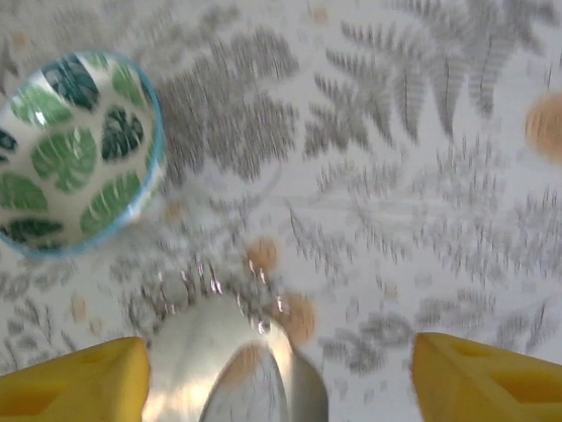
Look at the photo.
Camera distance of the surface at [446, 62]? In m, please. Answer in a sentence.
In camera coordinates, the surface at [446, 62] has a depth of 0.225 m.
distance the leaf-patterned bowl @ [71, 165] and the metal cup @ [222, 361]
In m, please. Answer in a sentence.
distance from the leaf-patterned bowl @ [71, 165] to the metal cup @ [222, 361] is roughly 0.166 m
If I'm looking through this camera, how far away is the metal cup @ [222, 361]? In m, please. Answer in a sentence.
By my estimate, the metal cup @ [222, 361] is 0.221 m from the camera.
